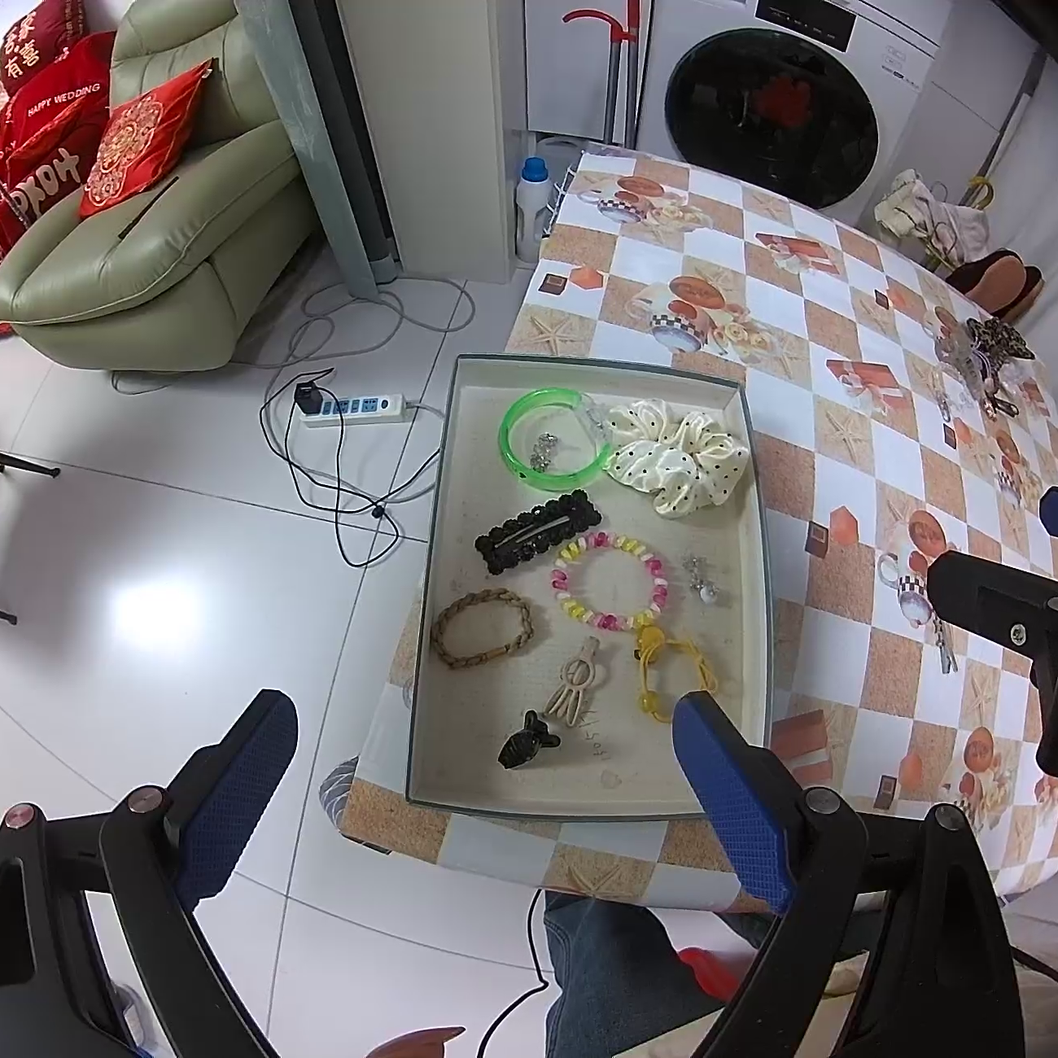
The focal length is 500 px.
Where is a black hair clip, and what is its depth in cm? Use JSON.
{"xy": [553, 523], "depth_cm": 31.9}
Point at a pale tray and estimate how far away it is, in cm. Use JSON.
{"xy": [611, 766], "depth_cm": 27.8}
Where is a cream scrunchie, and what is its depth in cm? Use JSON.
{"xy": [688, 461], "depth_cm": 29.8}
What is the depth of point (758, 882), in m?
0.06
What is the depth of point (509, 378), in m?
0.35
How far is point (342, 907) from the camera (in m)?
0.74
